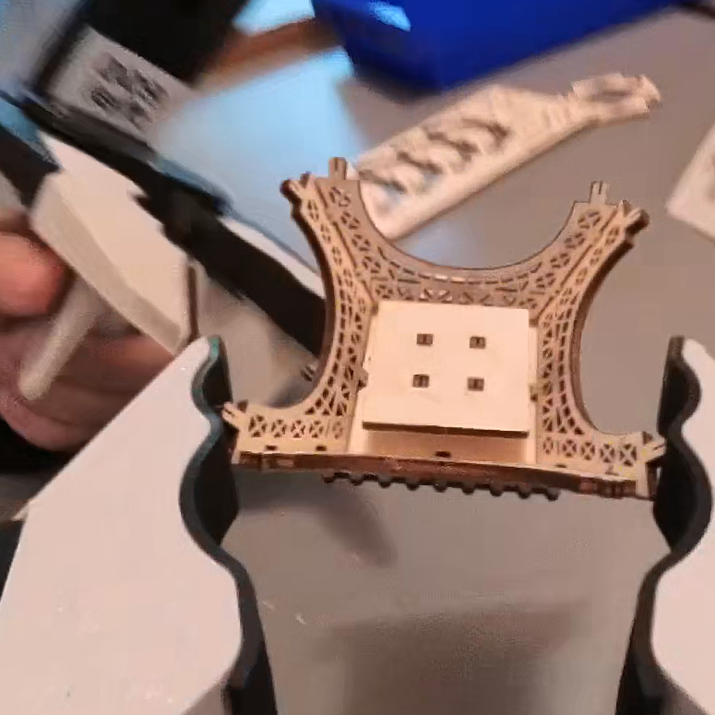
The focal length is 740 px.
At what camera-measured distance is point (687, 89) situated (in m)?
0.448

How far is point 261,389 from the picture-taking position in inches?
9.33

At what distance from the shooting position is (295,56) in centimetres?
70.1

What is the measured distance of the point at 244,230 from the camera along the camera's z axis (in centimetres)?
26.5
